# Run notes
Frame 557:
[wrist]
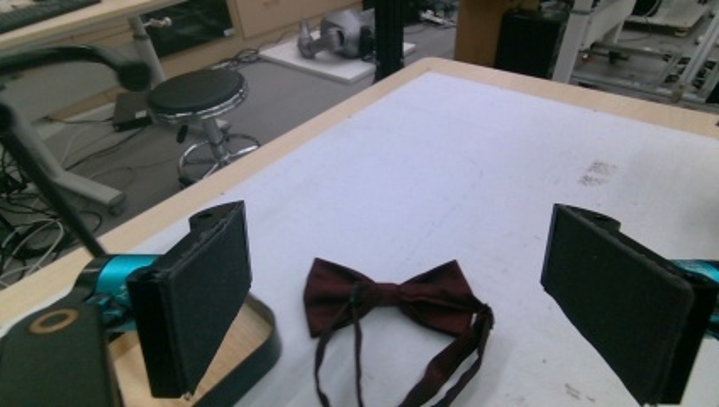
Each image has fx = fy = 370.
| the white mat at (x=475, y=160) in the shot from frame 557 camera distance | 41 cm |
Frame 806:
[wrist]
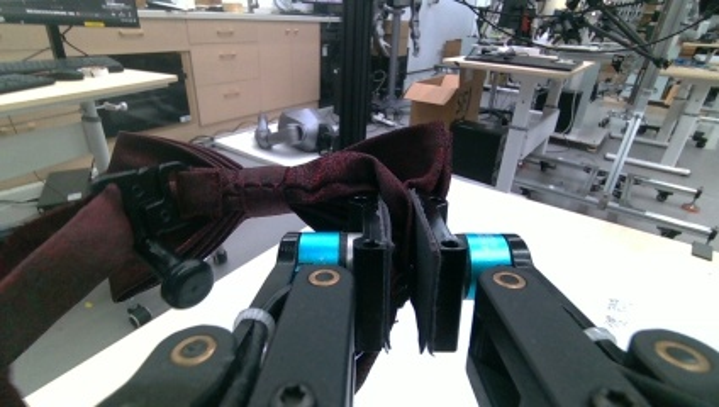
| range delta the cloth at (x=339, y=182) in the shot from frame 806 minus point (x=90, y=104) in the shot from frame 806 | -140 cm |
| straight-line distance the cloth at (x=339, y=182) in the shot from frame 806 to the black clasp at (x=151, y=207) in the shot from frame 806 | 6 cm |
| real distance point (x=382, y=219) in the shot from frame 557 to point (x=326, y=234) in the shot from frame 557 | 5 cm |
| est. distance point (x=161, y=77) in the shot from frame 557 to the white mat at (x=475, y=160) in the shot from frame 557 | 178 cm |
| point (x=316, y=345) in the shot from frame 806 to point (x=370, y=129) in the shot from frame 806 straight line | 315 cm |
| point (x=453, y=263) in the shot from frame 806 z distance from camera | 7 cm |
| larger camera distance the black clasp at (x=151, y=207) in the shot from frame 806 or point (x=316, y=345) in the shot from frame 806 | the black clasp at (x=151, y=207) in the shot from frame 806 |
